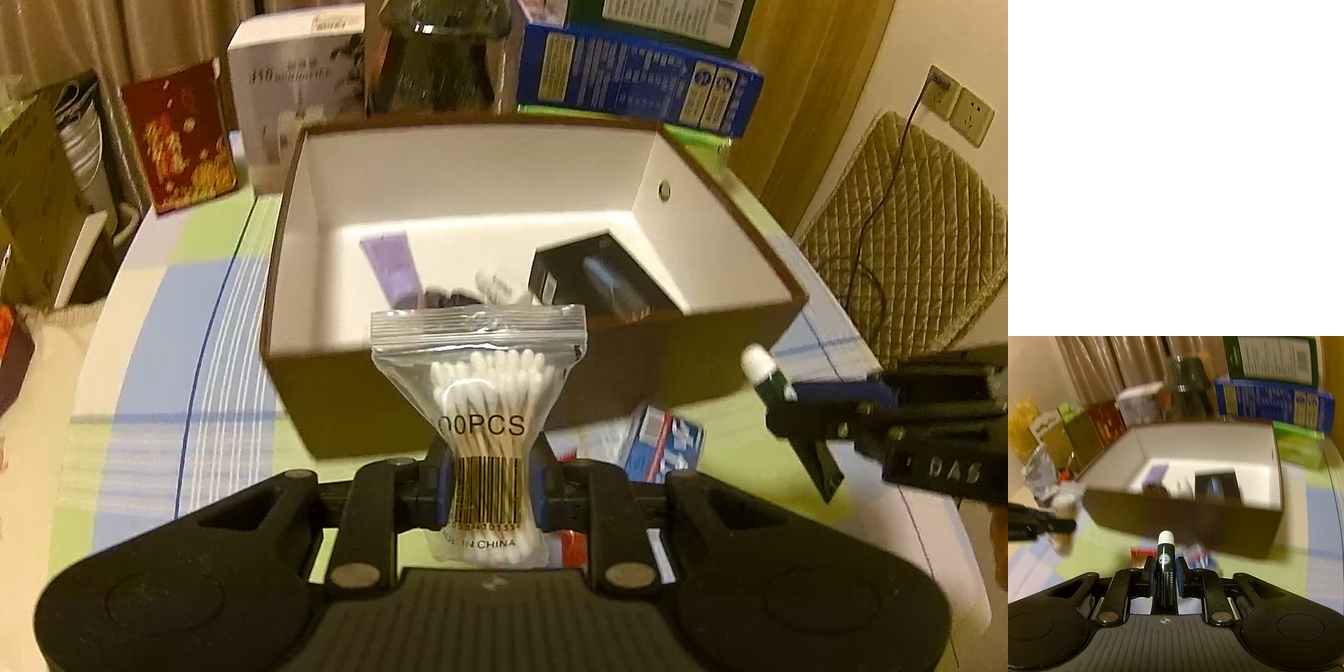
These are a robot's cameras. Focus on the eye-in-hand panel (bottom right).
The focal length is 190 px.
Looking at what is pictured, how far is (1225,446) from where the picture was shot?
0.418 metres

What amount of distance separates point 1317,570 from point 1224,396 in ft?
1.322

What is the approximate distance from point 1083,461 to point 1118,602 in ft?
4.291

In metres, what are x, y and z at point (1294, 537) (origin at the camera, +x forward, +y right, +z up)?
(0.279, 0.200, -0.053)

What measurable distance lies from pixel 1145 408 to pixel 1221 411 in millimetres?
206

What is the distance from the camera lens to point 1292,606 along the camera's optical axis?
5.5cm

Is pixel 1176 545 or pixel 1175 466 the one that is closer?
pixel 1176 545

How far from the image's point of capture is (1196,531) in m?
0.267

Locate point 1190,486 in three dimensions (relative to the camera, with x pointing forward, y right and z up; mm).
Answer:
(414, 32, 39)

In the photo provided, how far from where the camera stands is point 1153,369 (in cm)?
123.8

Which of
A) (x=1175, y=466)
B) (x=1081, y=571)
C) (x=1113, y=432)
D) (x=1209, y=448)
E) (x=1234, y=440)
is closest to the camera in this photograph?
(x=1081, y=571)

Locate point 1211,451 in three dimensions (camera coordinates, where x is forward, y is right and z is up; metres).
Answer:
(0.441, 0.085, 0.124)

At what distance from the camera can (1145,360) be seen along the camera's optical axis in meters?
1.183

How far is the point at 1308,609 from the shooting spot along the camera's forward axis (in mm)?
51

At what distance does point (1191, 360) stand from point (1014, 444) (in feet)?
4.978

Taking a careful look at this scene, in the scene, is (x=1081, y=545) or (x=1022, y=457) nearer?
(x=1081, y=545)

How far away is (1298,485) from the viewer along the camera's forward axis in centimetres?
35.8

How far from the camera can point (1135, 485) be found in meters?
0.461

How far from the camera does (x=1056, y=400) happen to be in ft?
4.679

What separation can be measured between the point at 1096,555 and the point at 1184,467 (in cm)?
28.9

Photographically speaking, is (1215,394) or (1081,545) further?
(1215,394)

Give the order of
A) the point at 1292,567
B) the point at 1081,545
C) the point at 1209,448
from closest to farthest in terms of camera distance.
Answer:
the point at 1292,567 < the point at 1081,545 < the point at 1209,448

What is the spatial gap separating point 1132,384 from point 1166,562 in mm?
1647
